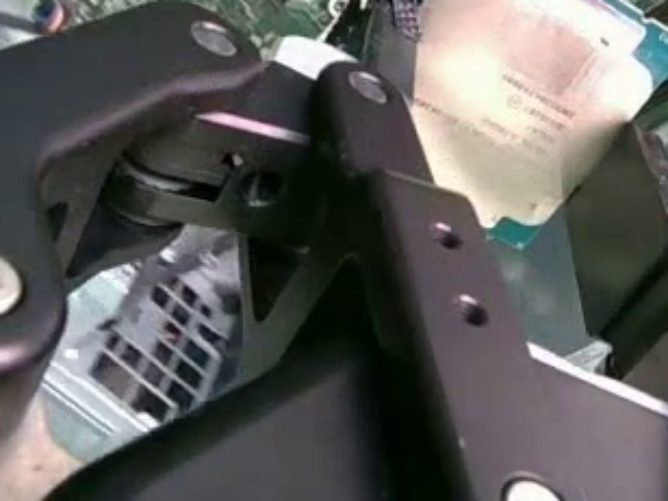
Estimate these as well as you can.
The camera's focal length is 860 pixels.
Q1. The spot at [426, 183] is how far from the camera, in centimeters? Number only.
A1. 9.5

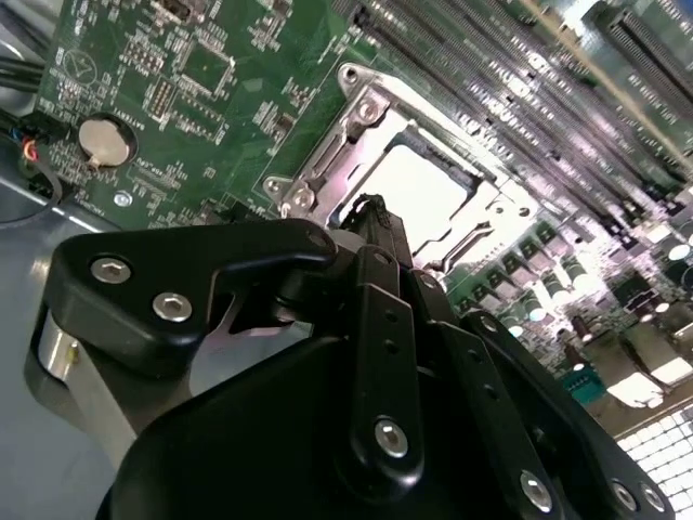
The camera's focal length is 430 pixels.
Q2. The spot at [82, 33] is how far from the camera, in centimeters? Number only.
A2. 15.7

